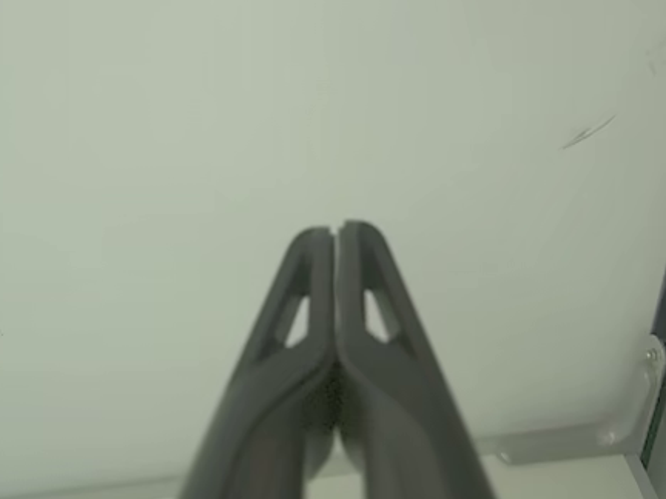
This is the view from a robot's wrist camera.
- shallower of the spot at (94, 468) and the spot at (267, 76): The spot at (267, 76).
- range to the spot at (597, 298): 36 inches.
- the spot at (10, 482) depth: 39 inches.
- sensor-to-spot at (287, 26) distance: 26 inches.
